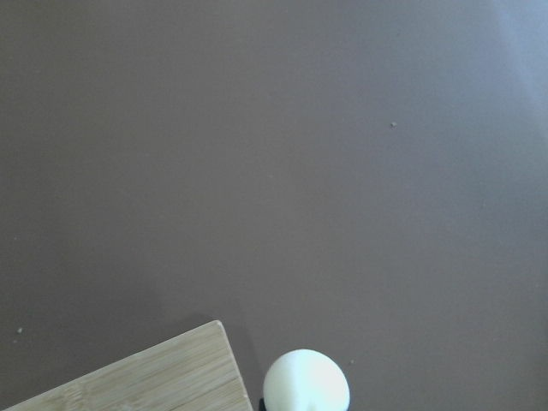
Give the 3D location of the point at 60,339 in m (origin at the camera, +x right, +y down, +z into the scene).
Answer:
(-0.123, 0.076, 0.229)

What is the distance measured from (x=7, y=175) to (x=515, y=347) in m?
0.369

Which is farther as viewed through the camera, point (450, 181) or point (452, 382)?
point (450, 181)

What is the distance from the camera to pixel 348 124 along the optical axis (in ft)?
0.985

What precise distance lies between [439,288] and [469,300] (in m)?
0.026

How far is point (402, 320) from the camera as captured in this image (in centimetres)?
28.2

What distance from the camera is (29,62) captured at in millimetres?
253

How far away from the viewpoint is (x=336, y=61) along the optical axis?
1.010 feet

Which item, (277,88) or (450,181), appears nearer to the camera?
(277,88)

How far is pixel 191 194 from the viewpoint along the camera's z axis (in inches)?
10.34

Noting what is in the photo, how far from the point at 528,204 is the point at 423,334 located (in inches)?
5.73

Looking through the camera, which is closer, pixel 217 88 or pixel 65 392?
pixel 65 392

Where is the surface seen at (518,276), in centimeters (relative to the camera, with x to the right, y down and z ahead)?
(19.2, 5.4, 31.2)

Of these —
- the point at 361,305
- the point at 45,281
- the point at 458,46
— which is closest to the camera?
the point at 45,281

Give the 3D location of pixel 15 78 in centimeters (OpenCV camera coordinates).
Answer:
(-16.3, -8.1, 24.9)

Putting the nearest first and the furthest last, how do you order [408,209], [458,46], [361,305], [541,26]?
1. [361,305]
2. [408,209]
3. [458,46]
4. [541,26]

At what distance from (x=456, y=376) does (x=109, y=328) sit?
238mm

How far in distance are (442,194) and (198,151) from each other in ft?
0.616

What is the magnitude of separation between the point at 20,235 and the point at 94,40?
0.135 metres

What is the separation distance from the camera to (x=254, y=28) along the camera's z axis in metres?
0.296

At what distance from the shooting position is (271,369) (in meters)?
0.145

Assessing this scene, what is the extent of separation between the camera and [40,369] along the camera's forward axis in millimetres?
224

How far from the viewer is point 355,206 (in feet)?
0.949
